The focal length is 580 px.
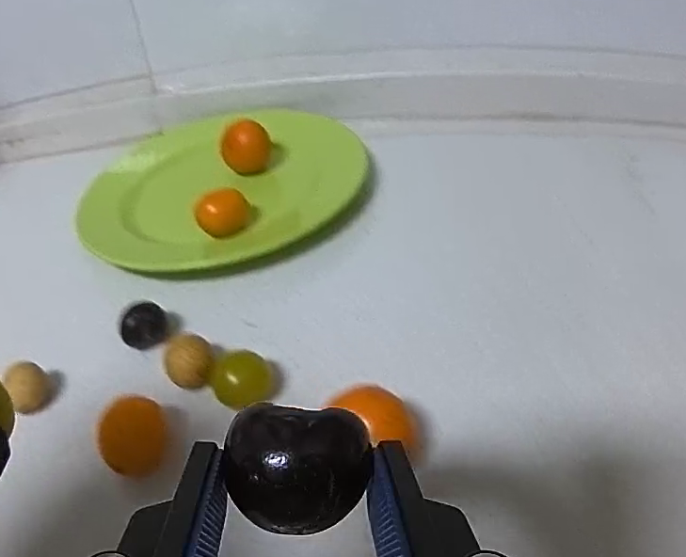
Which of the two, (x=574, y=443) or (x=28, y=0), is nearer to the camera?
(x=574, y=443)

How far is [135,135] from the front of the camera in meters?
0.527

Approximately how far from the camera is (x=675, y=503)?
0.667 ft

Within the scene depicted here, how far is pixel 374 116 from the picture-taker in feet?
1.622

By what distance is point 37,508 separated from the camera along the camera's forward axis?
0.753 feet

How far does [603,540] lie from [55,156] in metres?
0.576

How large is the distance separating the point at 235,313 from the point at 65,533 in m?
0.153

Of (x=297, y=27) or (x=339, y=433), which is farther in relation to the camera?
(x=297, y=27)

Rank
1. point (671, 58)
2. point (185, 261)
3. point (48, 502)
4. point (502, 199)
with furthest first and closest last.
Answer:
point (671, 58) > point (502, 199) > point (185, 261) > point (48, 502)

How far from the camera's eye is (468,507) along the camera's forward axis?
0.218 m

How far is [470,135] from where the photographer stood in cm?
46.1

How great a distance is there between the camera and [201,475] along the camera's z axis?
4.01 inches

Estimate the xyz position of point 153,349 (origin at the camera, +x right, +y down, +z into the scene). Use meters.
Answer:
(-0.104, 0.039, 0.306)

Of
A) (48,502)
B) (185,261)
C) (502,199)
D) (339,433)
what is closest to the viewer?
(339,433)

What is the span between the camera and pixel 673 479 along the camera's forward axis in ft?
0.697

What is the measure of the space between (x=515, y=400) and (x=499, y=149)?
0.246 m

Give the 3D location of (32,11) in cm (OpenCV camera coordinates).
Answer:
(-29.3, -26.2, 45.8)

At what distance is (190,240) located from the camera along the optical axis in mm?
376

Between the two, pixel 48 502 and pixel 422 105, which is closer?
pixel 48 502

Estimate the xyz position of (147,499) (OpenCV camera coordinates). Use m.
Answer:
(-0.086, 0.098, 0.233)

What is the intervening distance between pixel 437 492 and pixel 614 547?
3.08 inches

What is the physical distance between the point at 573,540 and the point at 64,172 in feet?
1.693

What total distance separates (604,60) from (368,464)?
0.460 metres
